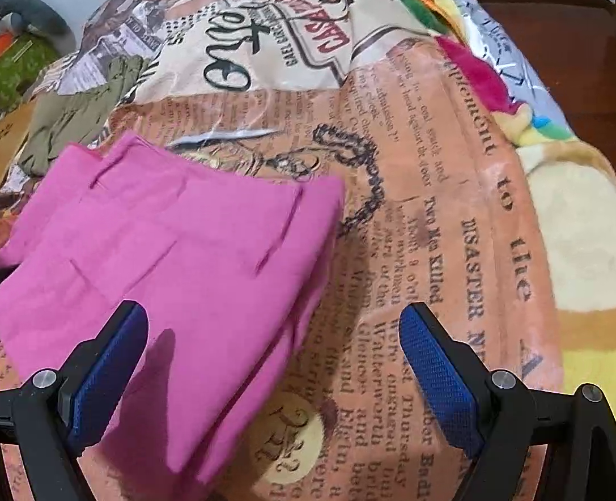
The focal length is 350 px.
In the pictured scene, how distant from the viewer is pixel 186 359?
0.116 m

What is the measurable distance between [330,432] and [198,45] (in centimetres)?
42.7

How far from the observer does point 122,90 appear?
0.407 meters

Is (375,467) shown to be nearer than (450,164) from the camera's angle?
Yes

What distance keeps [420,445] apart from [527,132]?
23.3 centimetres

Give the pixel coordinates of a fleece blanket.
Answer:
(593, 248)

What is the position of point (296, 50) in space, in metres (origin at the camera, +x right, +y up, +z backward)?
(-0.009, 0.225, -0.350)

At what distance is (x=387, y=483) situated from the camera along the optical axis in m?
0.127

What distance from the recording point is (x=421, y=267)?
199mm

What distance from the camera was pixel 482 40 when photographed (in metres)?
0.316

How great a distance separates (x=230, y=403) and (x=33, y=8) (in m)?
1.899

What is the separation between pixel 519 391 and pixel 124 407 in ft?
0.397

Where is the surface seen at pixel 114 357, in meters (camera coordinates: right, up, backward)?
(-0.052, -0.030, -0.082)

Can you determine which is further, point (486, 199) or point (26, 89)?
point (26, 89)

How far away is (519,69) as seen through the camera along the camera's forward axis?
11.48 inches

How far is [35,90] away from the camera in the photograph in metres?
0.790

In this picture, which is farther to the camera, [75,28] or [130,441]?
[75,28]

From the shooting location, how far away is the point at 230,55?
0.347 metres
